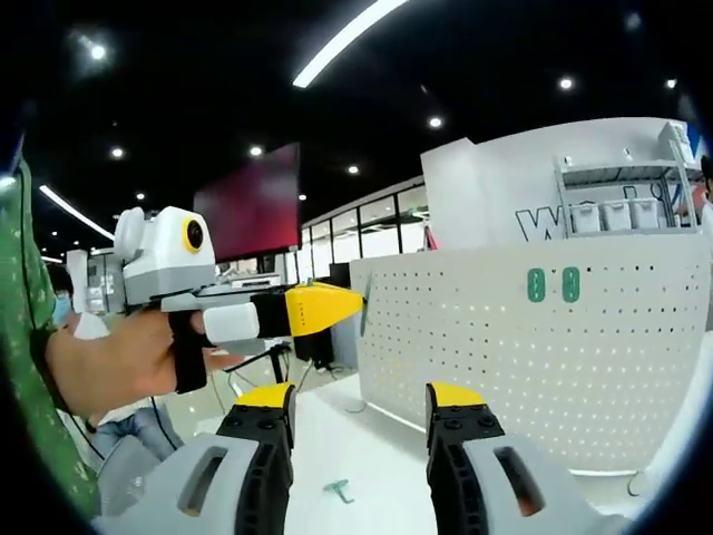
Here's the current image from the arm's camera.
Query: Let me know whether the spot at pixel (406, 184) is farther from the camera than 2 m. Reply YES or NO.
Result: YES.
Query: How far off is the spot at pixel (309, 151) from whoever took this picture, in m? Reply in plain English.
Result: Estimated at 3.1 m.
Query: Which sits closer to the camera, the spot at pixel (528, 217) or the spot at pixel (494, 291), in this frame? Reply in plain English.
Result: The spot at pixel (494, 291) is in front.
Query: depth from camera for the spot at pixel (419, 197)
In m, please. Reply in plain English.
Result: The camera is 3.7 m from the spot at pixel (419, 197).
Query: How much extra depth does the spot at pixel (319, 254) have over the spot at pixel (488, 239), in m? Reply in plain English.
Result: Roughly 3.7 m.
Query: How long would a straight line from the spot at pixel (319, 254) to the spot at pixel (488, 239) be, in m? Reply in plain English.
Result: Roughly 4.5 m.
Query: Between the spot at pixel (419, 197) and the spot at pixel (528, 217), how far is it, in m? Reply in plain English.
Result: Estimated: 2.0 m.
